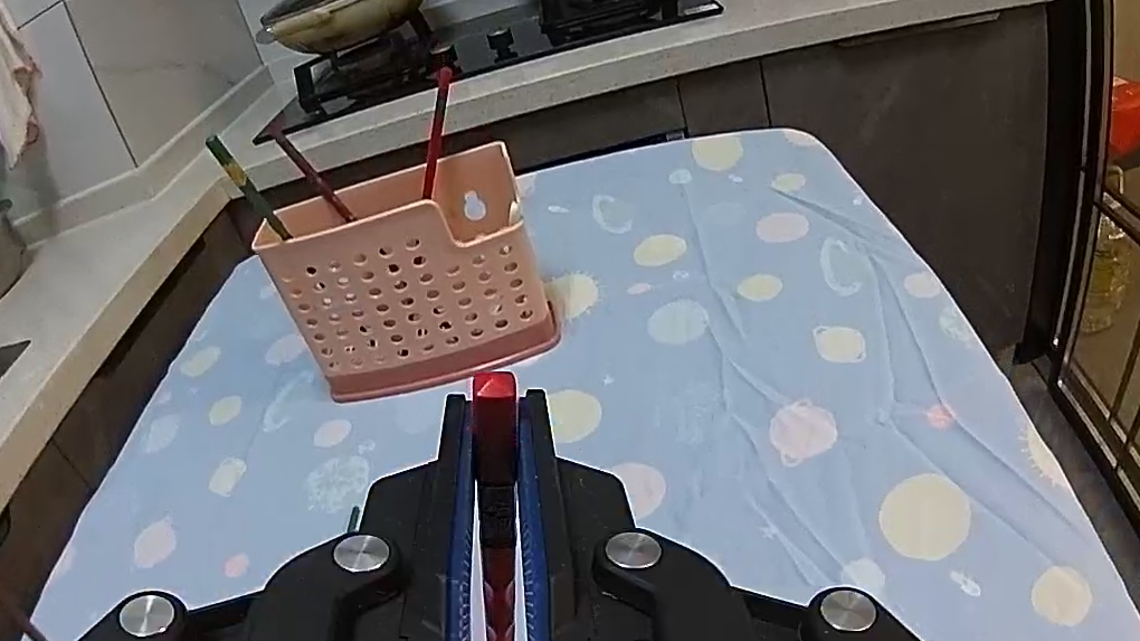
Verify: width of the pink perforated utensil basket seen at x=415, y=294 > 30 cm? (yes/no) No
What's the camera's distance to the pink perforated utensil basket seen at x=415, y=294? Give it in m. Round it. 0.48 m
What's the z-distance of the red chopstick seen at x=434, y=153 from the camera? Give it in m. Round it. 0.48 m
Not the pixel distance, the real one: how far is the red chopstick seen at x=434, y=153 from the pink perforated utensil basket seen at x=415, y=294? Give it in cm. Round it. 10 cm
